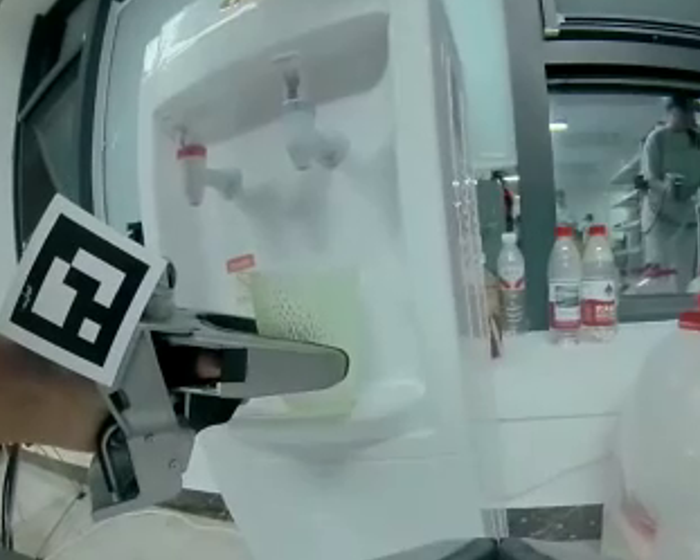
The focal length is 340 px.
From the camera, how far is the spot at (399, 518)? Measure in centimeters. Answer in a sentence.
Seen from the camera, the spot at (399, 518) lies at a depth of 26.8 cm.

Distance, the spot at (356, 176) to the spot at (692, 262)? Measure in centimeters. Answer in a sentence.
The spot at (356, 176) and the spot at (692, 262) are 113.1 cm apart.

Can you tell how much farther the camera is from the spot at (692, 262) than from the spot at (268, 435)? Measure in centimeters. Answer in a sentence.
The additional distance from the camera to the spot at (692, 262), beyond the spot at (268, 435), is 43.5 cm.

